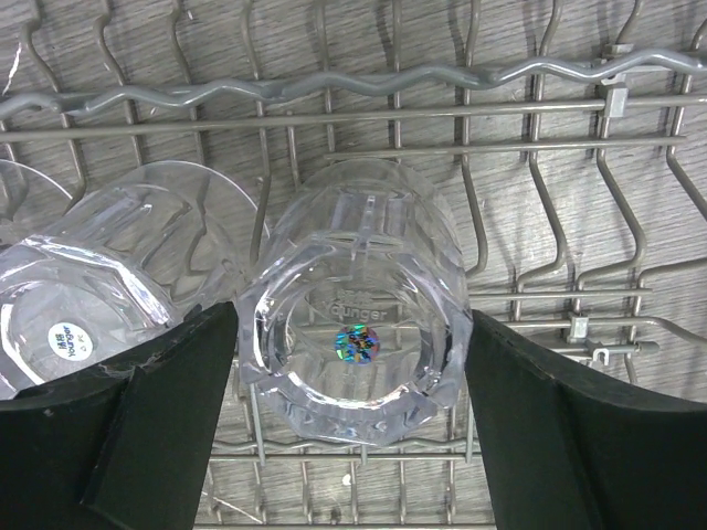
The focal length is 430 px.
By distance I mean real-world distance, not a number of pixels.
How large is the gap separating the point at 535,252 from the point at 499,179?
41mm

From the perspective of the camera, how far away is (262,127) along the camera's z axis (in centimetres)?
18.8

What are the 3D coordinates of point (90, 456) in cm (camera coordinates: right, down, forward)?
(-4.1, 3.0, 6.7)

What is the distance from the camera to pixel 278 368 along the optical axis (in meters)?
0.130

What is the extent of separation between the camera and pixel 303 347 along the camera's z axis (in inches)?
5.21

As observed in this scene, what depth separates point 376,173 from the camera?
0.599ft

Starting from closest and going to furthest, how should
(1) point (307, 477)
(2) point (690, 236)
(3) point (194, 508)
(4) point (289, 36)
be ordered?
(3) point (194, 508) < (4) point (289, 36) < (2) point (690, 236) < (1) point (307, 477)

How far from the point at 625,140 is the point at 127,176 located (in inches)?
8.52

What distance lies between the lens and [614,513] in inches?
2.67

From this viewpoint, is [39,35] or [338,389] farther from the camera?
[39,35]

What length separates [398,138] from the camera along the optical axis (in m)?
0.187

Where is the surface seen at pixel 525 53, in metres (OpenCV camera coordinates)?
(0.070, -0.086, 0.174)

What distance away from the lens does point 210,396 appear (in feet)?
0.406

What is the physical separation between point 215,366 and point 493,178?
141mm

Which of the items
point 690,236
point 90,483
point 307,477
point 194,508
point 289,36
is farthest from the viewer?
point 307,477

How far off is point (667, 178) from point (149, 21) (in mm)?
232

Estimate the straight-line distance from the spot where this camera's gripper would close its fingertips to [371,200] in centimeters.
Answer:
4.1

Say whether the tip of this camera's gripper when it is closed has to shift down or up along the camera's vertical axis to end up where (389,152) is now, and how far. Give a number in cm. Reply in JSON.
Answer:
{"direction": "up", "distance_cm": 6.7}

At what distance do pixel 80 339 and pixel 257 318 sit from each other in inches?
2.10

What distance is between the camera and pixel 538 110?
178 millimetres

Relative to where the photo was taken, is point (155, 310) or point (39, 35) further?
point (39, 35)

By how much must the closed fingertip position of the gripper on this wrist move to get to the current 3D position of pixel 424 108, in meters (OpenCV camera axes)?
(0.032, -0.083, 0.032)

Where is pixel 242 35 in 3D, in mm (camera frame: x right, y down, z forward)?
(-45, -94, 175)

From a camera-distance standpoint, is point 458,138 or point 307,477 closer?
point 458,138

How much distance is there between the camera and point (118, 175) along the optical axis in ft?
0.653

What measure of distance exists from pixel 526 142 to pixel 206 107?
13.9 cm

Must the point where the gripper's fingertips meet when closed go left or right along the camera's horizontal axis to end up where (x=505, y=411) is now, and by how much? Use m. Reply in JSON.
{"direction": "right", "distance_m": 0.040}
